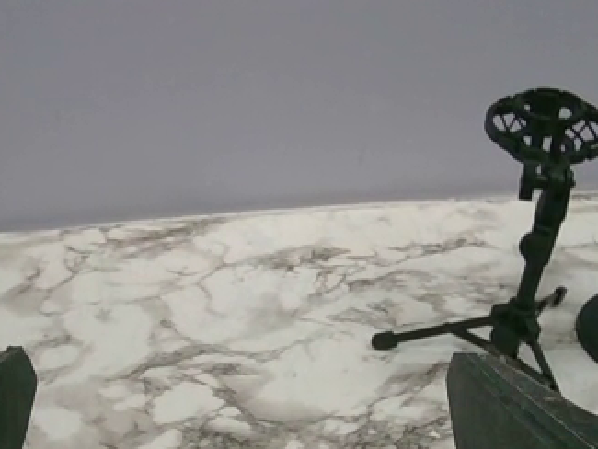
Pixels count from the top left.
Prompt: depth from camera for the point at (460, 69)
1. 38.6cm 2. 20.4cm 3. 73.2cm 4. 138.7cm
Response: 3.

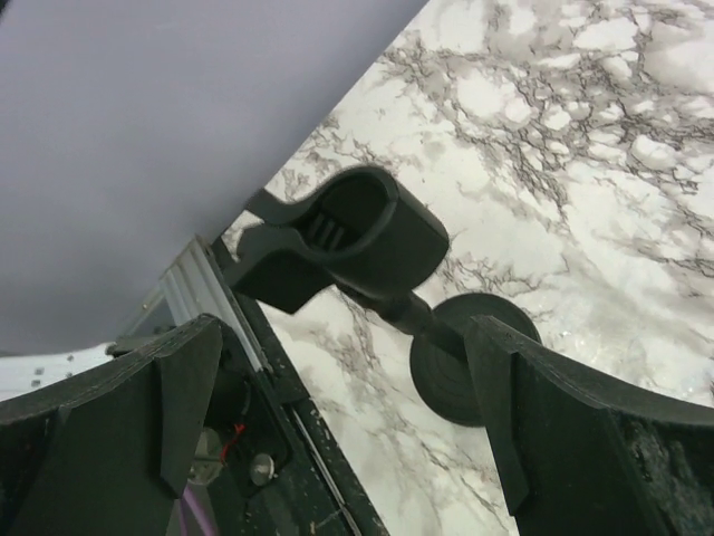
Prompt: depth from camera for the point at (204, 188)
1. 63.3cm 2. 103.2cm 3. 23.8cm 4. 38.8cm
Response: 1.

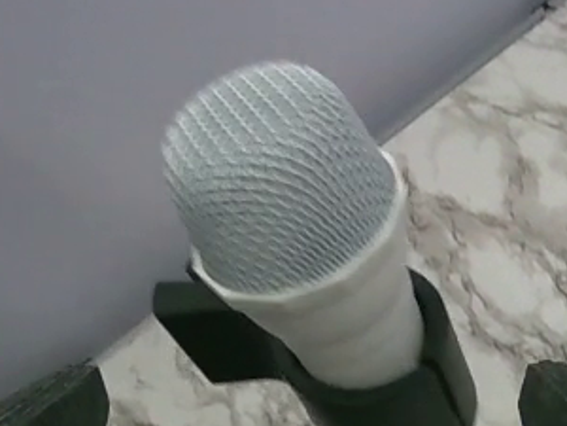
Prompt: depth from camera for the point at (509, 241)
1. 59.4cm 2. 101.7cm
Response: 1.

